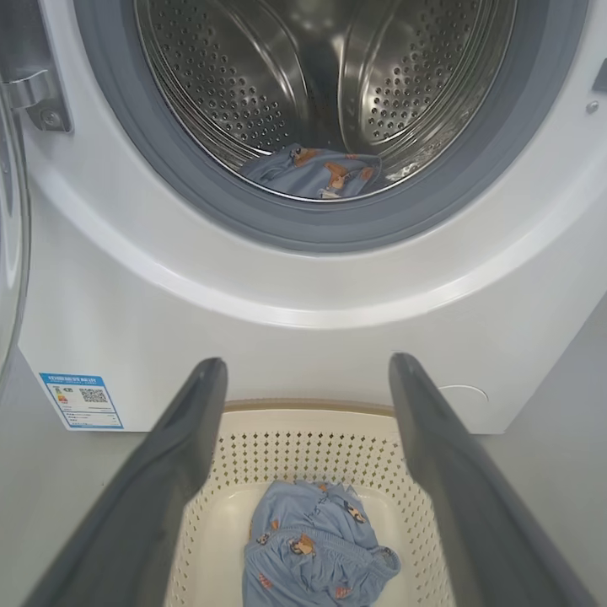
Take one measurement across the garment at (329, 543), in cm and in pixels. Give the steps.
Actual size ≈ 13.5 cm
Opposite edges: (249, 543), (378, 543)
Size in the image = 378 - 249 = 129 px
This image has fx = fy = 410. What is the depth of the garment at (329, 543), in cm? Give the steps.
Depth = focal length × actual size / size in the image = 410 × 13.5 / 129 = 42.9 cm
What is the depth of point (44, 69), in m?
0.263
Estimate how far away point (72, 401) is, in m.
0.467
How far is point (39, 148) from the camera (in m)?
0.296
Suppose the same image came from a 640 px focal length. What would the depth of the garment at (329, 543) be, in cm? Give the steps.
Depth = focal length × actual size / size in the image = 640 × 13.5 / 129 = 67.0 cm
